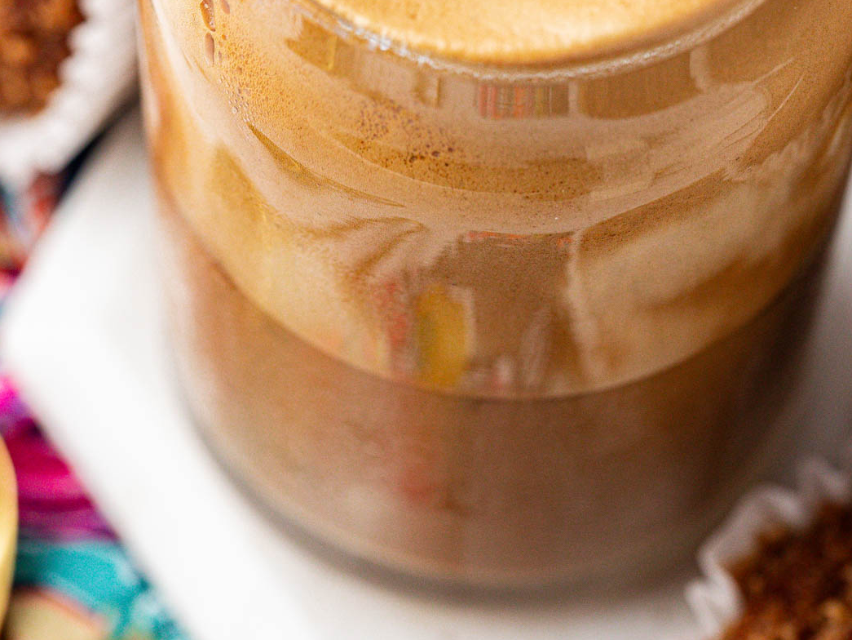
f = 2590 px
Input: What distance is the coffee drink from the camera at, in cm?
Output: 23.5 cm
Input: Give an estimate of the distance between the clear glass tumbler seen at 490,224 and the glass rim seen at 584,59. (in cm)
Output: 2.1 cm
